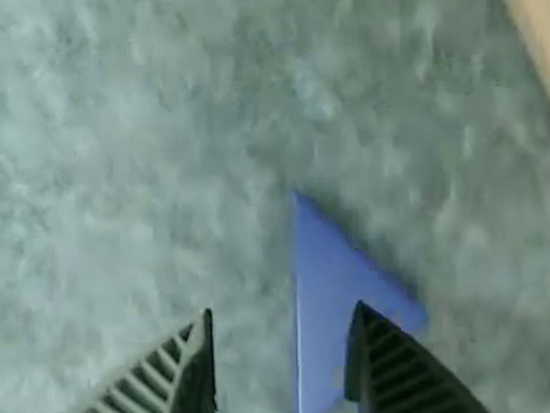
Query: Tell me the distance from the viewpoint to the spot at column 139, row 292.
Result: 17.4 centimeters.
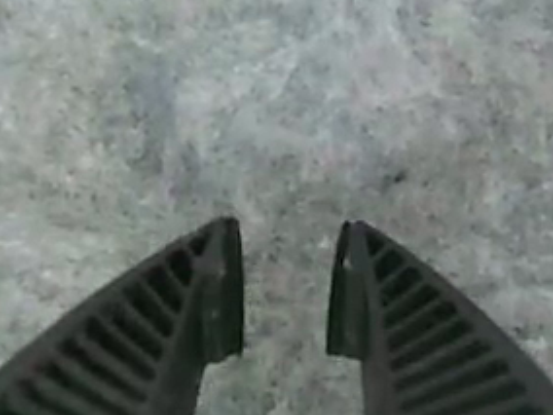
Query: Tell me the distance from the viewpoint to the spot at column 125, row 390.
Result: 9.7 centimeters.
